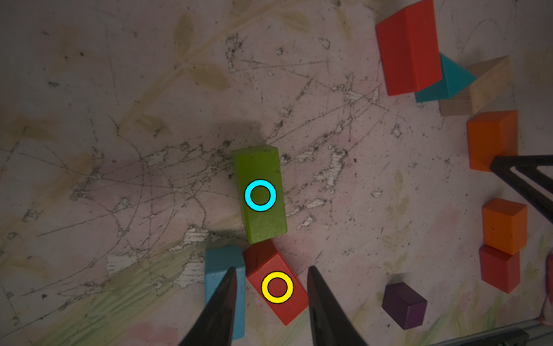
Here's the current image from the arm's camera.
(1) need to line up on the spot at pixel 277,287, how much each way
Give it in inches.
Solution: 0 to the right, then 2 down
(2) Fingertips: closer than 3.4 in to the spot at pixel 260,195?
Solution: yes
